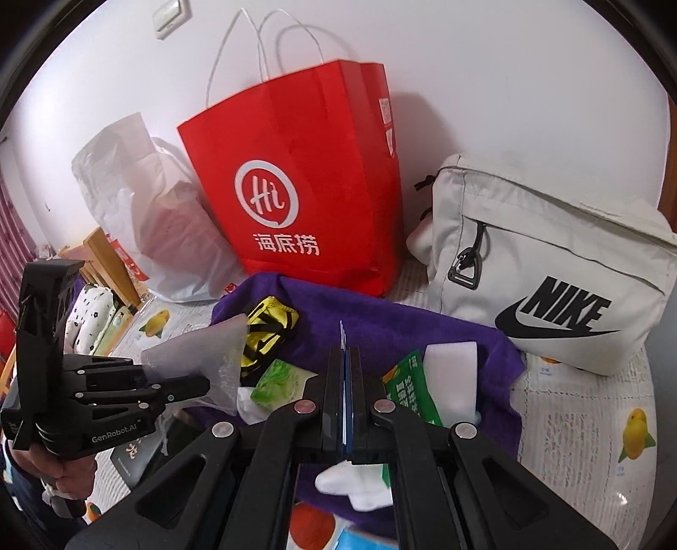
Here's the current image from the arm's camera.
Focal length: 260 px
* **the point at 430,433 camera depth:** 70 mm
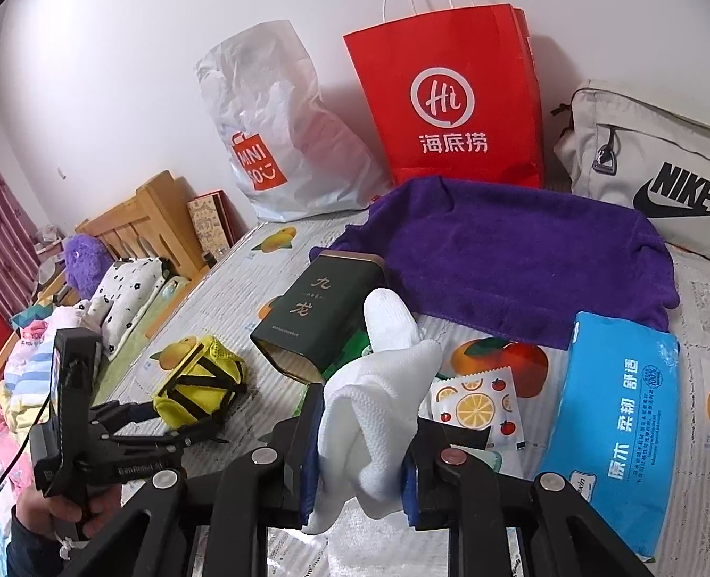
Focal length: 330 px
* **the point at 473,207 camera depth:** 416 mm
